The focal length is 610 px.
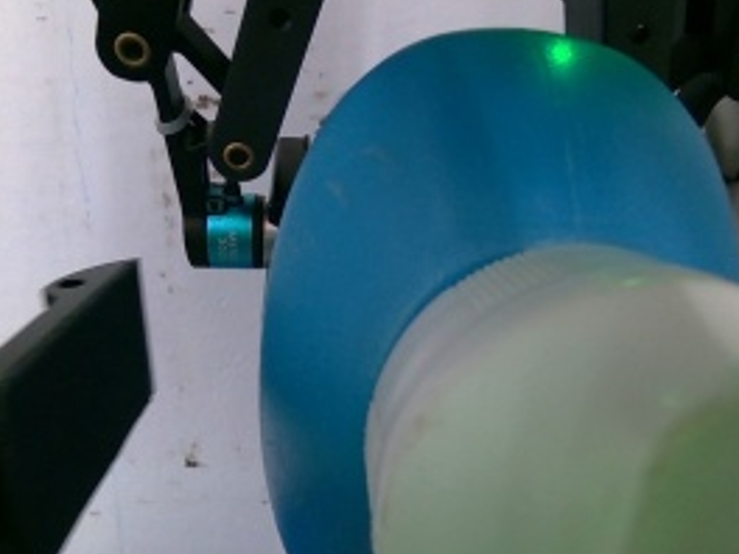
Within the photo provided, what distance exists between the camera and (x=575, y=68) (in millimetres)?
61

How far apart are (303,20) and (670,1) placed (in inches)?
1.88

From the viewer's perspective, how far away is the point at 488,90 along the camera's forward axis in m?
0.058

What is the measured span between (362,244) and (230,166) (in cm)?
4.4

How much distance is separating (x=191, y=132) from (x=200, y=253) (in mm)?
29

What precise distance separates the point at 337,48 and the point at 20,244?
0.592 ft

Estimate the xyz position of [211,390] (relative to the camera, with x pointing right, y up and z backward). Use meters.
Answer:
(-0.080, -0.057, -0.306)

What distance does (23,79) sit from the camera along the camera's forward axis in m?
0.282

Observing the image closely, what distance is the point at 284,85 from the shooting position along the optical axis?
83 mm

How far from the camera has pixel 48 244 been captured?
292 millimetres

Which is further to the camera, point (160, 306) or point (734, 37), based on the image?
point (160, 306)

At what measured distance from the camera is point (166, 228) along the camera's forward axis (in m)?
0.294

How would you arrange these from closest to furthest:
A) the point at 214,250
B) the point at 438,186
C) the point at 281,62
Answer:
the point at 438,186 → the point at 281,62 → the point at 214,250

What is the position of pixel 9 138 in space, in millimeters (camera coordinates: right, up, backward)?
(-172, 66, -285)

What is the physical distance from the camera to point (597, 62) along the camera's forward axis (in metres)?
0.062

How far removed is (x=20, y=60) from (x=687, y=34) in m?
0.292

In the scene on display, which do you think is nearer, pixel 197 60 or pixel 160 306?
pixel 197 60

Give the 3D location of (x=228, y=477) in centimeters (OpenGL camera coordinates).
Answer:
(-7.3, -10.3, -31.2)

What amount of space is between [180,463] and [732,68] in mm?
295

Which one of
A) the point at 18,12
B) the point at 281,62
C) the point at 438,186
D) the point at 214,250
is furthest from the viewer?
the point at 18,12

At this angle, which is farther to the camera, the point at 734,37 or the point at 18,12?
the point at 18,12

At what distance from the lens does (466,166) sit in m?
0.056

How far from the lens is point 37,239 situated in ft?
0.956
